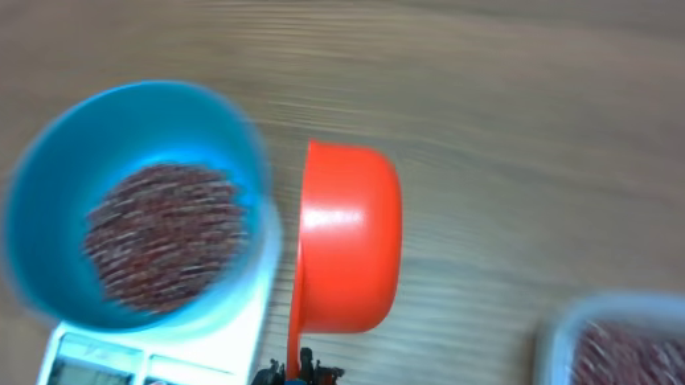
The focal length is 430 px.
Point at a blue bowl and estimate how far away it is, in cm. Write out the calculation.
Position in the image: (150, 123)
Opposite edges: (136, 84), (136, 328)
Size in pixels = 328 - 84 = 244 px
Actual size ≈ 16.3 cm
Distance from the camera = focal length × actual size / size in pixels = 430 × 16.3 / 244 = 28.7 cm
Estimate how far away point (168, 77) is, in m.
0.425
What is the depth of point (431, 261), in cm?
33.4
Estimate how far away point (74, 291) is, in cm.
28.1
